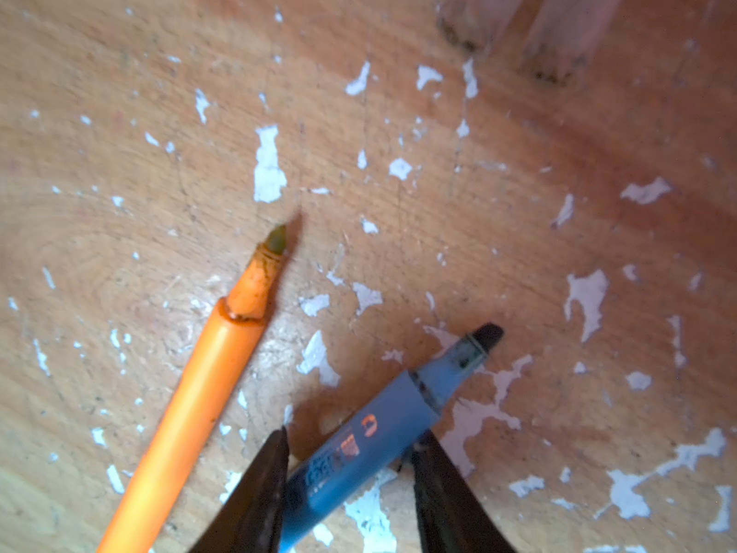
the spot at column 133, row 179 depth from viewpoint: 9 cm
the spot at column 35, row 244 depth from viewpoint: 9 cm
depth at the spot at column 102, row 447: 11 cm
